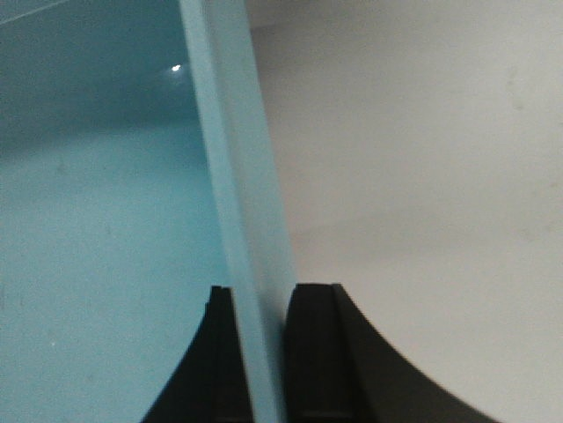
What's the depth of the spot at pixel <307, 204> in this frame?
It's about 26.0 centimetres away.
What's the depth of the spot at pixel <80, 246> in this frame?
It's about 19.6 centimetres away.
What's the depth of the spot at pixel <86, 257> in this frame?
It's about 19.5 centimetres away.
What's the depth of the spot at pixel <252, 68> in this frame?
It's about 17.8 centimetres away.
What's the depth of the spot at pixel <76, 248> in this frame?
It's about 19.6 centimetres away.
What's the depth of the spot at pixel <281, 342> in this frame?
It's about 8.7 centimetres away.
